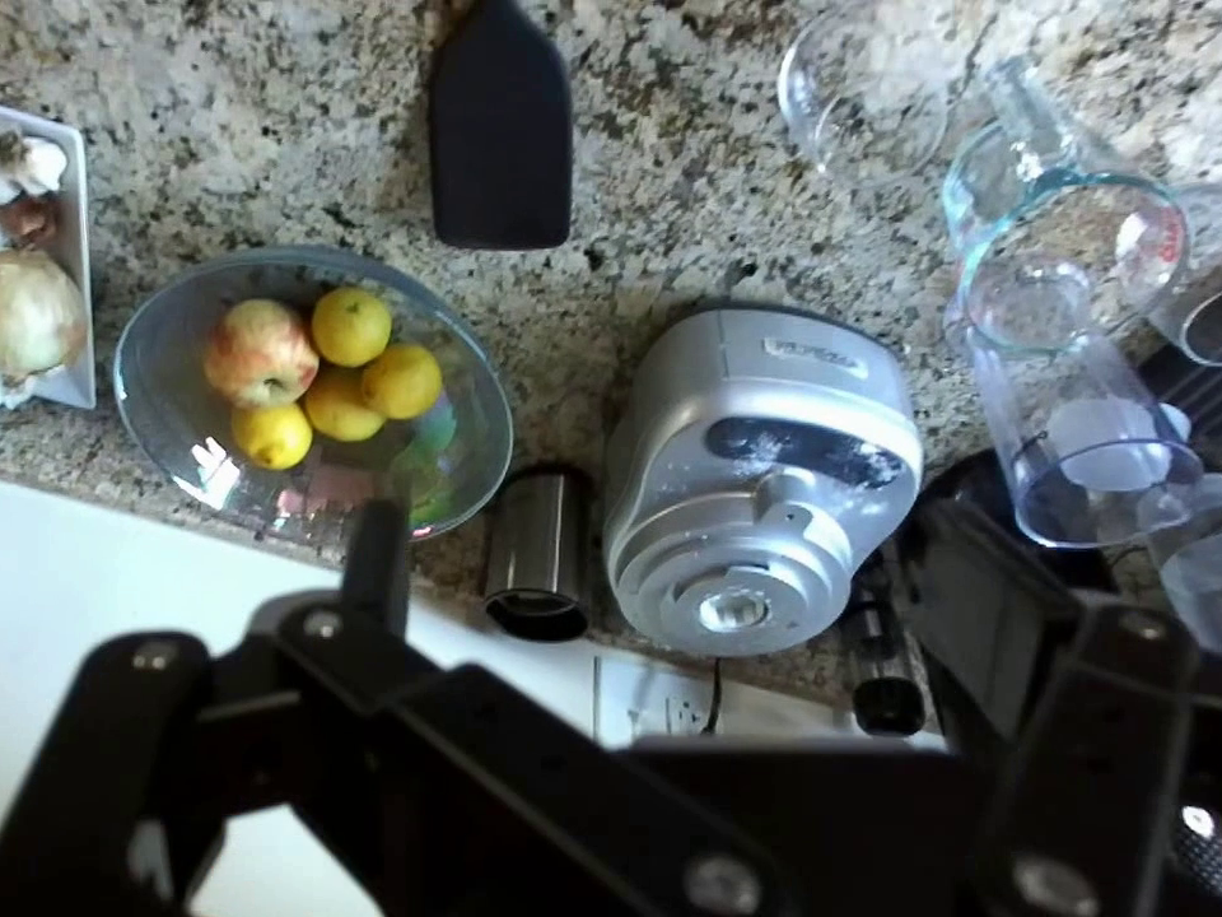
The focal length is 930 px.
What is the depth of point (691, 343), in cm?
67.6
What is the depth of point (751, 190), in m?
0.640
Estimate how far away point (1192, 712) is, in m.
0.097
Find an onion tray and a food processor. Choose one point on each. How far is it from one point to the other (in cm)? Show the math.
Onion tray: pixel (77, 254), depth ≈ 69.2 cm
Food processor: pixel (766, 483), depth ≈ 64.6 cm
Difference across the image ≈ 52.5 cm
Depth difference = 69.2 - 64.6 = 4.6 cm
Distance = sqrt(difference across the image^2 + depth difference^2) = sqrt(52.5^2 + 4.6^2) = 52.7 cm
